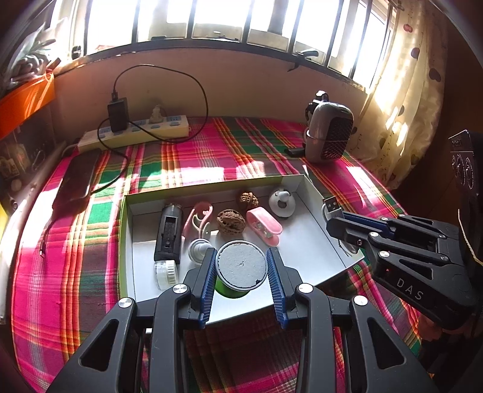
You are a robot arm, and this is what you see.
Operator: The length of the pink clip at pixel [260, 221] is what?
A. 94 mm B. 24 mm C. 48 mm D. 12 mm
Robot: C.
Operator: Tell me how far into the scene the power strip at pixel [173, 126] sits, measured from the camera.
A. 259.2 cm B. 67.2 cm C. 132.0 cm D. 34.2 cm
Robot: D.
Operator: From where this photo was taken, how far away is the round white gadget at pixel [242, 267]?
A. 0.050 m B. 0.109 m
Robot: B.
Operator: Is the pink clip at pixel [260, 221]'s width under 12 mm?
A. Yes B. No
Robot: B.
